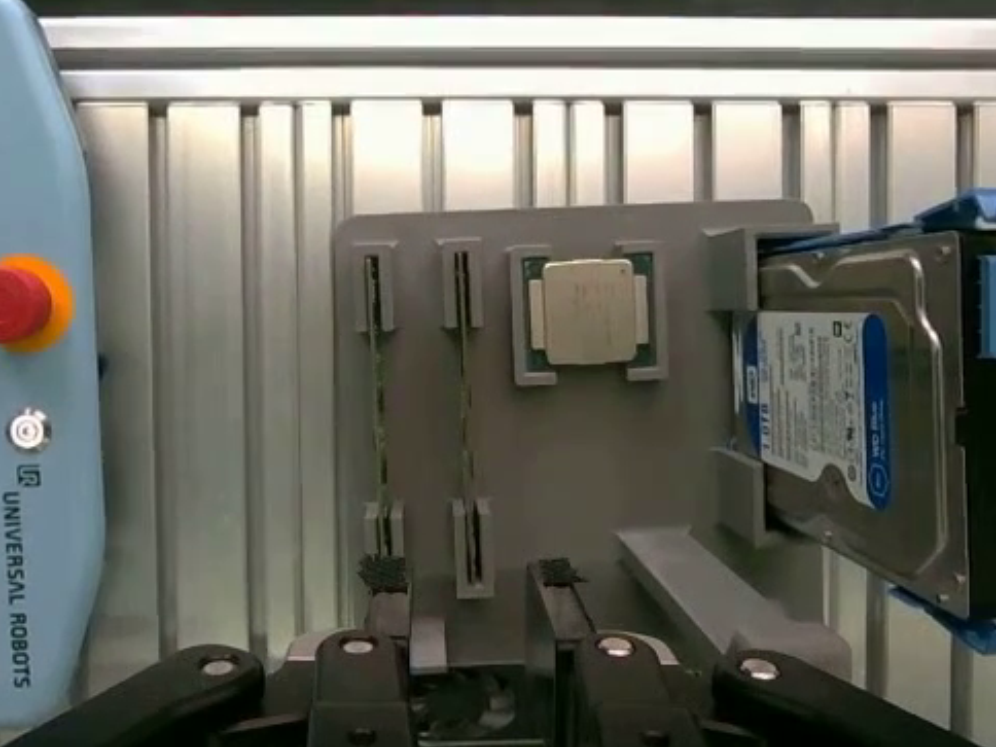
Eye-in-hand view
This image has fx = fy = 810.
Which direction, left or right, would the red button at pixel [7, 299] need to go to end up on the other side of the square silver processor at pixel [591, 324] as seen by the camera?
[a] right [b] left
[a]
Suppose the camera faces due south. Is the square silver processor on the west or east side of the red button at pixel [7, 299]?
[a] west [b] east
[a]
